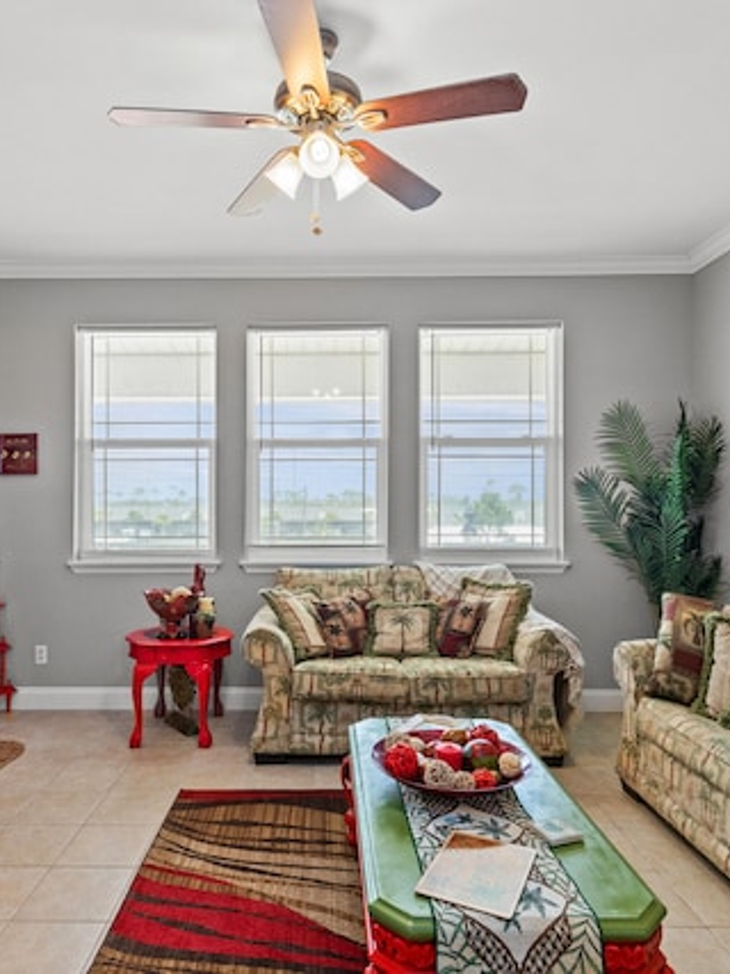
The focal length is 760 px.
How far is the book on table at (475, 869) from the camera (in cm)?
171.8
